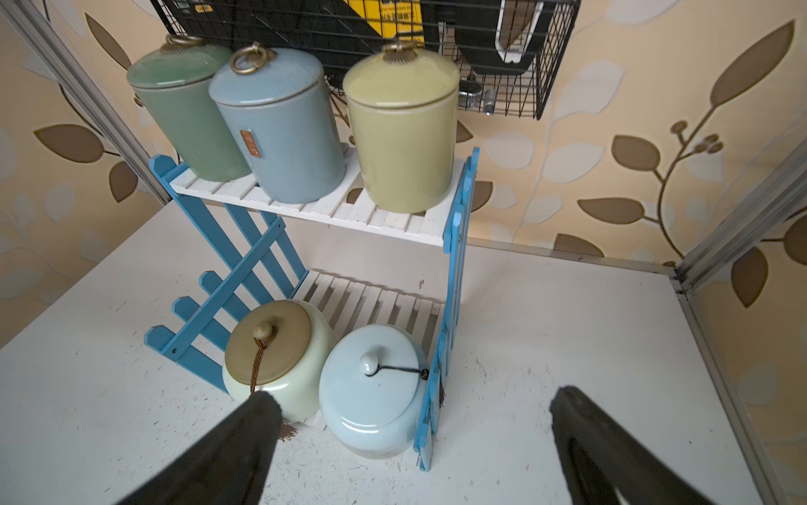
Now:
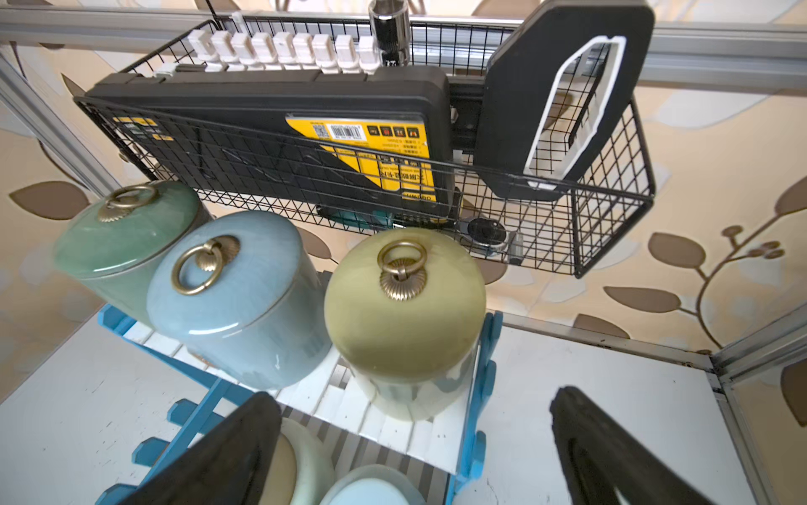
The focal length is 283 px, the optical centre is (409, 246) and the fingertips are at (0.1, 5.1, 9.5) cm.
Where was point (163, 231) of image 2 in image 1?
[212, 61]
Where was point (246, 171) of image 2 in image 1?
[272, 37]
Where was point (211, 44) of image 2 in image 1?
out of view
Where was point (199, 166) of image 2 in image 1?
[231, 36]
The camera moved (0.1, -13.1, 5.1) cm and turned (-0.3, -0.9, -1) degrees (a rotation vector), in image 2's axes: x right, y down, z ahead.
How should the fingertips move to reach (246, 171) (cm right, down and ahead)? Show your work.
In image 1: (272, 37)
Lens distortion: small, but non-square pixels can throw off triangulation
Depth ≈ 20.6 cm
Right of the camera ≈ -12.0 cm
Down from the camera ≈ -5.1 cm
Offset = (right, down, depth) - fingertips = (-12.0, -5.1, 20.6) - (0.1, 5.1, 9.5) = (-12.1, -10.2, 11.1) cm
Between the fingers? no
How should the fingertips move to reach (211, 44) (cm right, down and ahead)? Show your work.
In image 1: out of view, so can't triangulate
Depth ≈ 18.5 cm
Right of the camera ≈ -13.1 cm
Down from the camera ≈ -12.3 cm
Offset = (right, down, depth) - fingertips = (-13.1, -12.3, 18.5) - (0.1, 5.1, 9.5) = (-13.2, -17.4, 9.0) cm
Between the fingers? no
